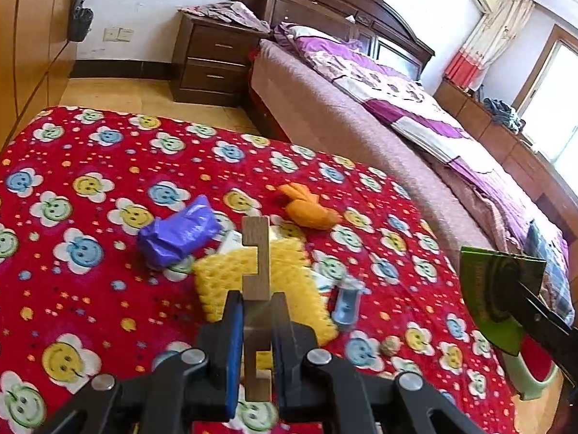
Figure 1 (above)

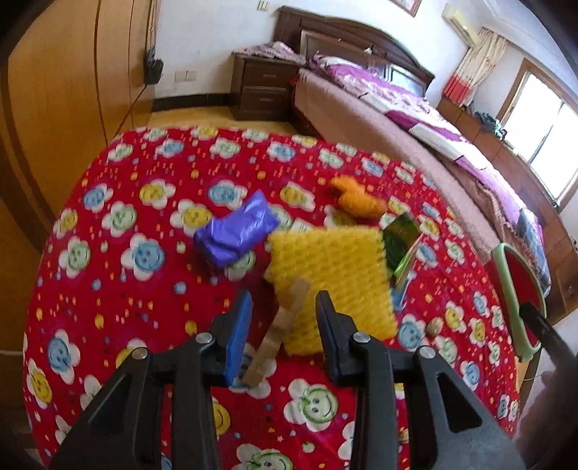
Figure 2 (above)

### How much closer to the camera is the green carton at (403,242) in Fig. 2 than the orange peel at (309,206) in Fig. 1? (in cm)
13.6cm.

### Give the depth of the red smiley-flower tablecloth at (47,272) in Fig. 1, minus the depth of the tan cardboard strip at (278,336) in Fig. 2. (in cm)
4.7cm.

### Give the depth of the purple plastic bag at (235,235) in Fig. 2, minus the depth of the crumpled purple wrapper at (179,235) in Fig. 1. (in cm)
-5.4cm.

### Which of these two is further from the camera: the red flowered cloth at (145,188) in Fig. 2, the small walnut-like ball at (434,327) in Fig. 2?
The red flowered cloth.

